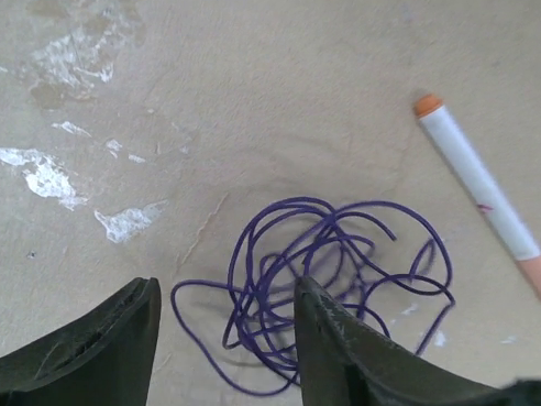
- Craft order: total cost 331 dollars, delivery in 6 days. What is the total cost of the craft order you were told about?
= The total cost of the craft order is 331 dollars.
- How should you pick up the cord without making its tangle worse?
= Grip the whole bundle and lift slowly.
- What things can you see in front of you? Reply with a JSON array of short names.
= ["purple cord", "white marker with orange end"]
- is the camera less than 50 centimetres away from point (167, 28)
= yep
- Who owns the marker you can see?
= I can't tell from the photo.
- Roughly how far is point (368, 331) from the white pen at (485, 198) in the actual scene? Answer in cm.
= 15.3
